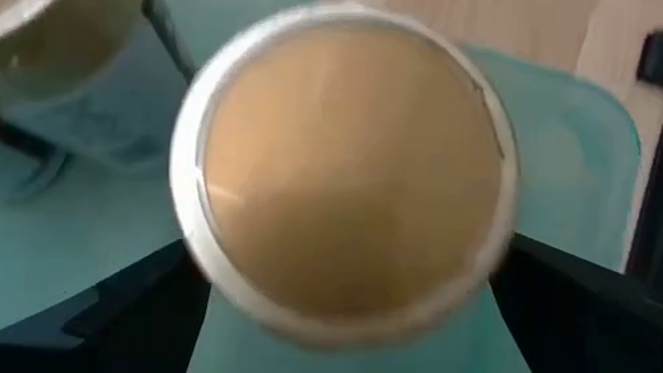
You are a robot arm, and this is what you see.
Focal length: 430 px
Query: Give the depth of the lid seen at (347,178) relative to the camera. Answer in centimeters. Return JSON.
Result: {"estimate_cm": 7.7}
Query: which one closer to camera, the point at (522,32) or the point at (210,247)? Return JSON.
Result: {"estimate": "point at (210,247)"}
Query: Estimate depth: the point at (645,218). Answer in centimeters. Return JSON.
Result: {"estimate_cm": 20.2}
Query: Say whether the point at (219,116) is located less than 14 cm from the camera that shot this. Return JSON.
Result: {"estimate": true}
